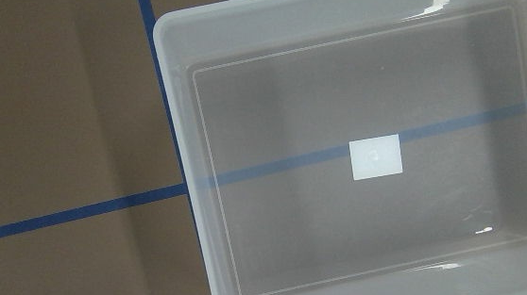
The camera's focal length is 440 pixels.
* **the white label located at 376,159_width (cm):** 4.4
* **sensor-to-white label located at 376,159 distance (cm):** 39.5
